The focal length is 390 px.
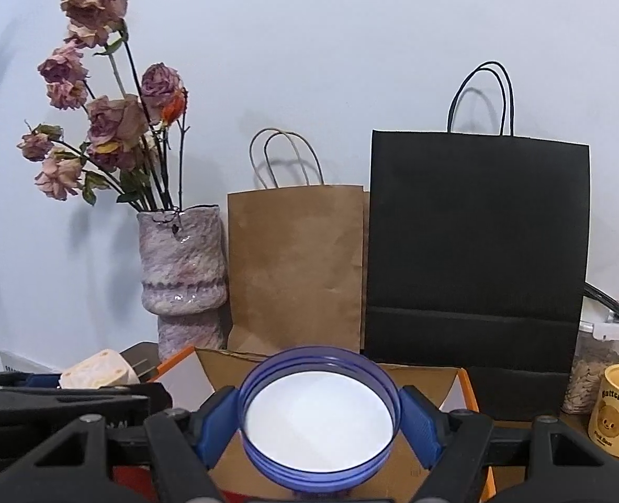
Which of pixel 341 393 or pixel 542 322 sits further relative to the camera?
pixel 542 322

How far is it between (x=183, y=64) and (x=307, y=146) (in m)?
0.289

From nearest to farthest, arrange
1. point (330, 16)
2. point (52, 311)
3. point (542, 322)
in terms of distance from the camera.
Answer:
point (542, 322) < point (330, 16) < point (52, 311)

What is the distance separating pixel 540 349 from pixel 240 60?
600 mm

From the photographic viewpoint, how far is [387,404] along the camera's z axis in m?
0.143

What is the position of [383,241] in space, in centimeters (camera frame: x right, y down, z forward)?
(8.3, -1.3, 43.5)

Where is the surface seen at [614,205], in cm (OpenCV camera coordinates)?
(43.1, -8.2, 42.8)

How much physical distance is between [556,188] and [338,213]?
272 mm

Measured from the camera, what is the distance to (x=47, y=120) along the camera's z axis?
2.474ft

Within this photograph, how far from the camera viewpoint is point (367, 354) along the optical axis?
17.67 inches

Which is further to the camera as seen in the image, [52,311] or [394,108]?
[52,311]

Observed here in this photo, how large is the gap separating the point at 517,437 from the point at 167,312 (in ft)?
1.690

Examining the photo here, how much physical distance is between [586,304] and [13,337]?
4.532 feet

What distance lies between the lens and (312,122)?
557 millimetres

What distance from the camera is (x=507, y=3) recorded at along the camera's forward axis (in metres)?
0.434

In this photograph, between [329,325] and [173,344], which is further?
[173,344]

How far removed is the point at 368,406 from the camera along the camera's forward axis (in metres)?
0.143

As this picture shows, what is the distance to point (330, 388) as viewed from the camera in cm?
15.0

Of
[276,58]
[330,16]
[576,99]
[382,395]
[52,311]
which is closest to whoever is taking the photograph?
[382,395]

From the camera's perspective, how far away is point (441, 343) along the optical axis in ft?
1.384

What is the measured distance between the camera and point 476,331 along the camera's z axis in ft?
1.336

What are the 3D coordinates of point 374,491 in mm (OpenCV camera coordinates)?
(58, 212, 296)

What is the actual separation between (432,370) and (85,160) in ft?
1.816
